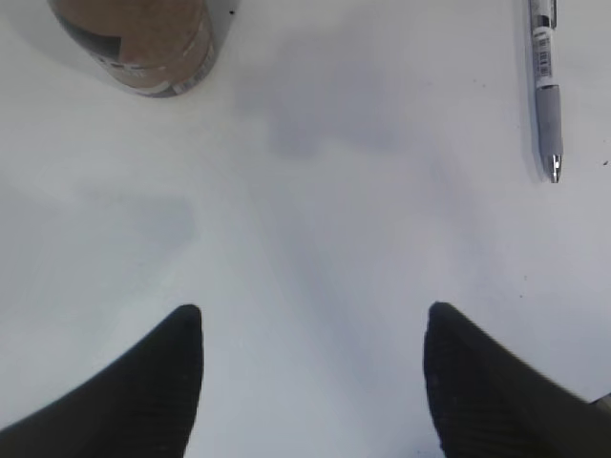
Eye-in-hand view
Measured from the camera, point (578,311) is 283 millimetres away.
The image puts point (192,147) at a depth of 259 millimetres.
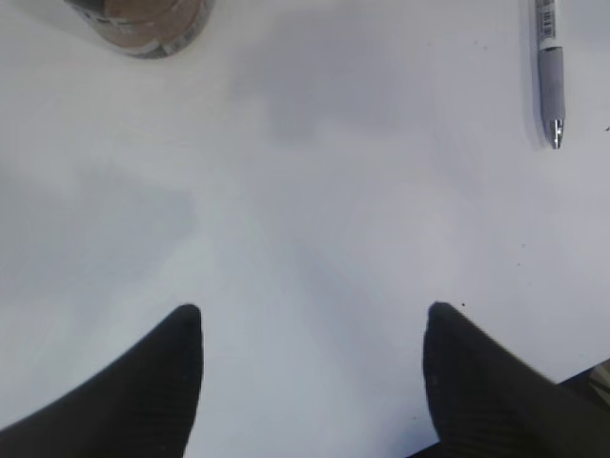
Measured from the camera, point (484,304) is 276 millimetres away.
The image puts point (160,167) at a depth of 252 millimetres.
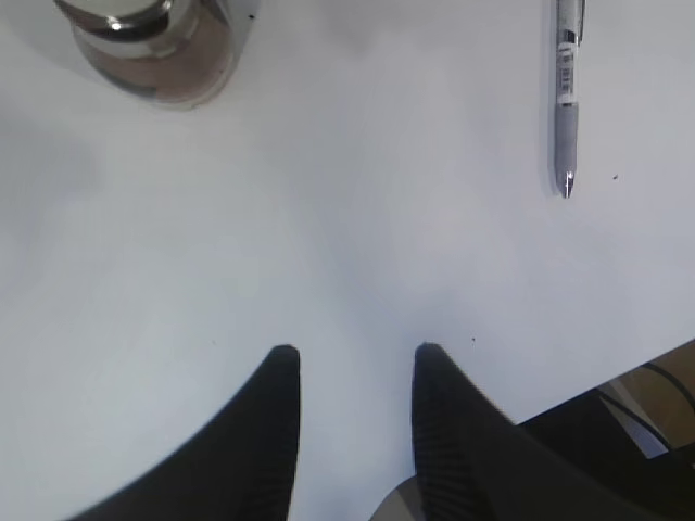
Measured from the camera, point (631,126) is 330 millimetres away.
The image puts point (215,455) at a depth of 76 millimetres.
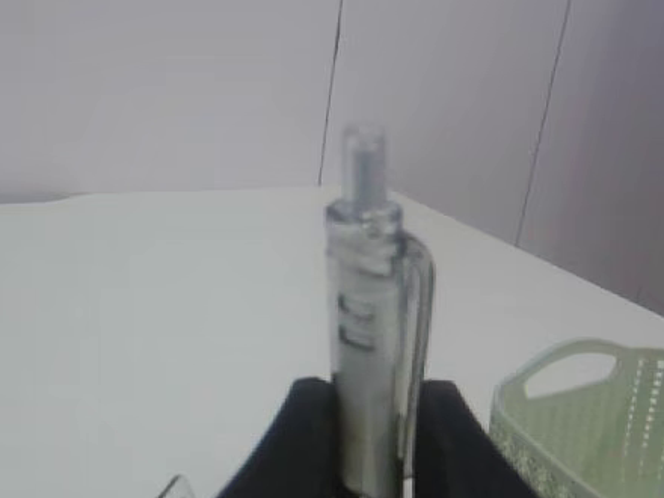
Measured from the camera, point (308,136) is 940 millimetres away.
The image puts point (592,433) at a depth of 377 millimetres.
